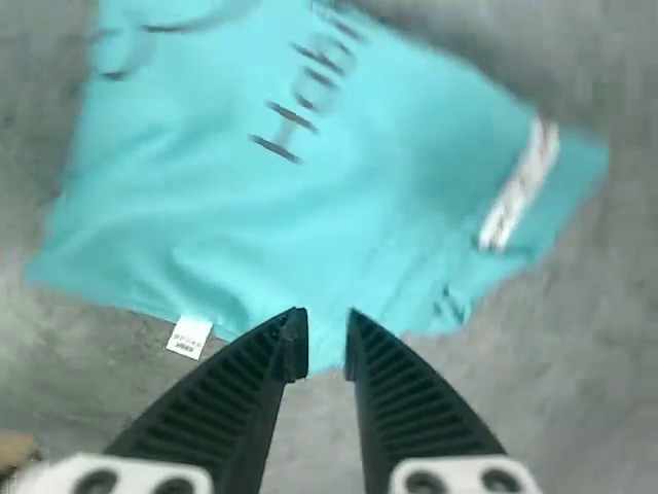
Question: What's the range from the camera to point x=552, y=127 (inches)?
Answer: 7.1 in

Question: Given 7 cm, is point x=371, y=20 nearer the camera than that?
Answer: no

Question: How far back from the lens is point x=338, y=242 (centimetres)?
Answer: 20.1 cm

